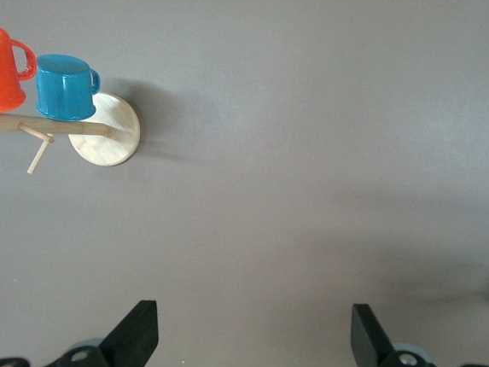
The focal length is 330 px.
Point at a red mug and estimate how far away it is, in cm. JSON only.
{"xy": [13, 69], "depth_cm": 34.3}
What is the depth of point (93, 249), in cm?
63.9
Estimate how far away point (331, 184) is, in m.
0.601
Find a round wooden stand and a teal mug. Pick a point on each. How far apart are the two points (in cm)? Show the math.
Round wooden stand: at (105, 130), depth ≈ 57.9 cm
Teal mug: at (64, 87), depth ≈ 44.0 cm
Offset in the image plane ≈ 3.3 cm
Depth offset = 57.9 − 44.0 = 13.9 cm
Straight-line distance = √(offset in the image plane² + depth offset²) = √(3.3² + 13.9²) = 14.3 cm
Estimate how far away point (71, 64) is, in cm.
44.7
